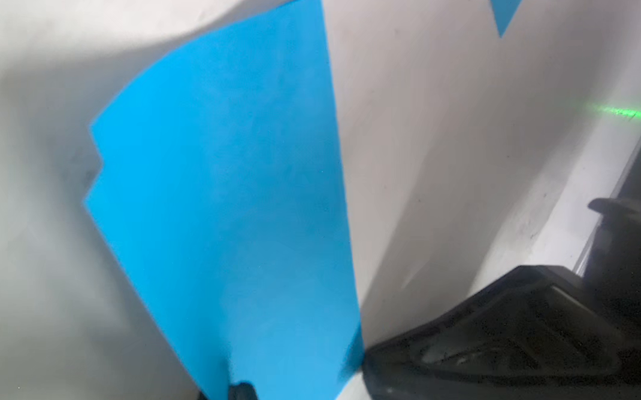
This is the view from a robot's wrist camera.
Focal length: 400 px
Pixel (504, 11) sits 13.3 cm from the camera.
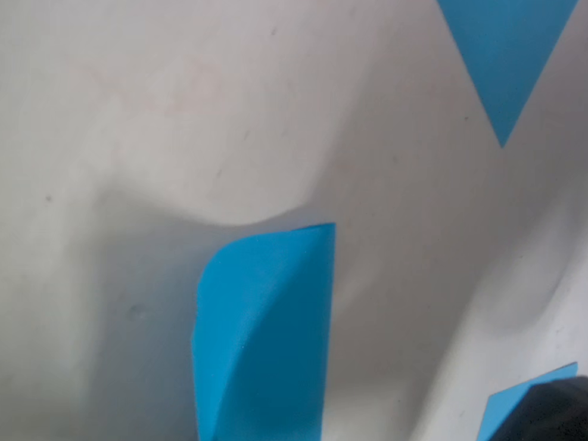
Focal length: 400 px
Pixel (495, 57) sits 13.9 cm from the camera.
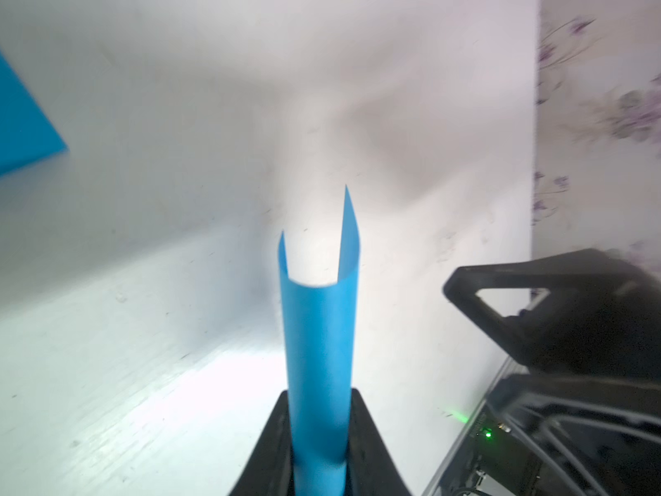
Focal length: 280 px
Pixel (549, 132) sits 49.0 cm from the camera.
